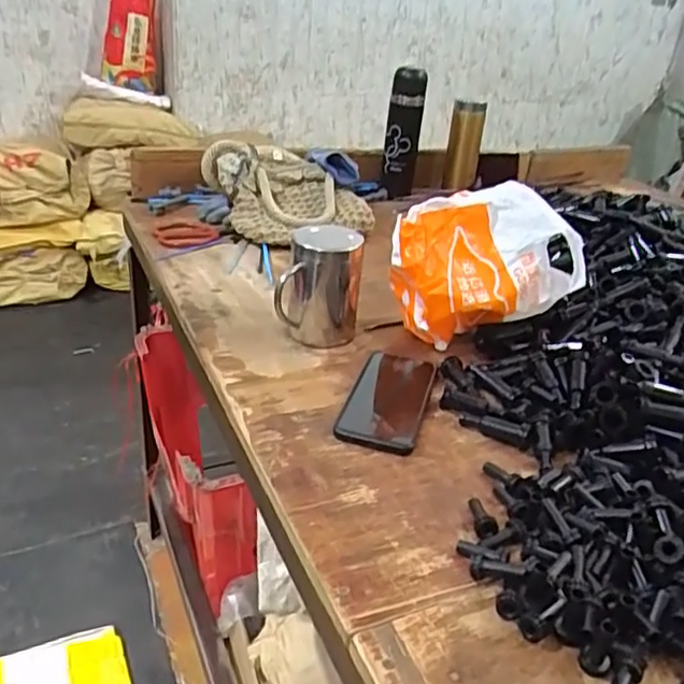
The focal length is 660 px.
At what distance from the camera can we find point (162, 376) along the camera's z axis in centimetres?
115.3

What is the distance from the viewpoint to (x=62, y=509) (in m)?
1.442

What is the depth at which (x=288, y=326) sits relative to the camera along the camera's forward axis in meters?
0.732

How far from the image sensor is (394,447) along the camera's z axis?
584 millimetres

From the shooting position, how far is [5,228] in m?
2.028

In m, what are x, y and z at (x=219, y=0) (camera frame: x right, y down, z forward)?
(-0.460, -1.287, 2.476)

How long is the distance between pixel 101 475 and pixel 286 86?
5.565ft

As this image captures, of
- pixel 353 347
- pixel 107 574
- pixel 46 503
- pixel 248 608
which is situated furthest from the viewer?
pixel 46 503

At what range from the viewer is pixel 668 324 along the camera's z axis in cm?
71.1

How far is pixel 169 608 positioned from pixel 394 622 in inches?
39.02

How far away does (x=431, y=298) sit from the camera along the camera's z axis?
26.97 inches

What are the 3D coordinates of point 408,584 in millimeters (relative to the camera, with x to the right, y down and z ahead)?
(46, 169, 456)

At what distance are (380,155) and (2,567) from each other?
42.90 inches

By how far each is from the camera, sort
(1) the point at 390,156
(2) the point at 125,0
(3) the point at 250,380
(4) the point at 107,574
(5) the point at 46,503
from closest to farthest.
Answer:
(3) the point at 250,380, (1) the point at 390,156, (4) the point at 107,574, (5) the point at 46,503, (2) the point at 125,0

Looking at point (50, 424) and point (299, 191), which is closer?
point (299, 191)

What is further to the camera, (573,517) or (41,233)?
(41,233)

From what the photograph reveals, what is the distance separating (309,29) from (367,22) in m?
0.250

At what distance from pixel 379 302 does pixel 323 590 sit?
456mm

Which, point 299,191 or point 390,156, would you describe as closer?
point 299,191

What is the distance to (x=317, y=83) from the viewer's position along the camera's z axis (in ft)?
8.045

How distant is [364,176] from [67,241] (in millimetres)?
1283

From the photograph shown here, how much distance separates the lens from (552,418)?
2.009 feet

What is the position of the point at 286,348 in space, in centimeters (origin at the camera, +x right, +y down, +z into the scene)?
(-6.1, 0.8, 71.9)
